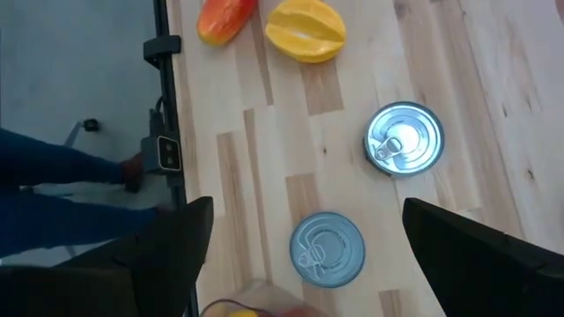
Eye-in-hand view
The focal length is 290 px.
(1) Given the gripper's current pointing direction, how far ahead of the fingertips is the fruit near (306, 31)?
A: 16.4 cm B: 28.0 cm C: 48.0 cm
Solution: B
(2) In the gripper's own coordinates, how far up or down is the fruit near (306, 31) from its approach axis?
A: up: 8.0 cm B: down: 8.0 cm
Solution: A
